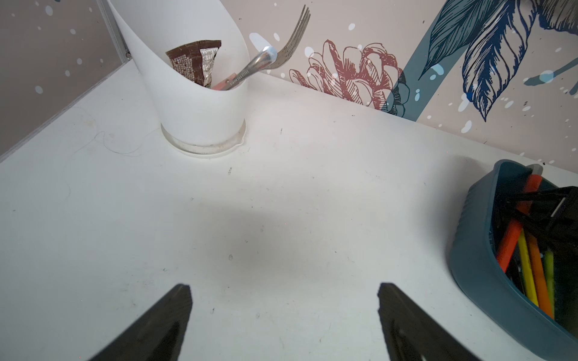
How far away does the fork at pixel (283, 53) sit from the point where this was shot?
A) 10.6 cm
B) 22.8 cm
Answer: B
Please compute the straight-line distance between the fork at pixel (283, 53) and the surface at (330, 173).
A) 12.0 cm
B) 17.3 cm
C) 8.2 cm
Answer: B
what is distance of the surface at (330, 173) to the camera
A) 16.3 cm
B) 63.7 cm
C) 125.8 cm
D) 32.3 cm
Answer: D
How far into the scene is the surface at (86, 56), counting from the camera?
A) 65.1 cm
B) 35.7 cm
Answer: B
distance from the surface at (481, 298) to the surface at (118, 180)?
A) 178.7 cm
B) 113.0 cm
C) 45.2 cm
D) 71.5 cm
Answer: C
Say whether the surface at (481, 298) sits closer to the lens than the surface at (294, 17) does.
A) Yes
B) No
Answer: A
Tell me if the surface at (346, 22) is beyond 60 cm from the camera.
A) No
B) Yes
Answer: A
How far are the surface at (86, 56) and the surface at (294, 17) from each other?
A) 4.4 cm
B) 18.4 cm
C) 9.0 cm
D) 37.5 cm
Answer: D
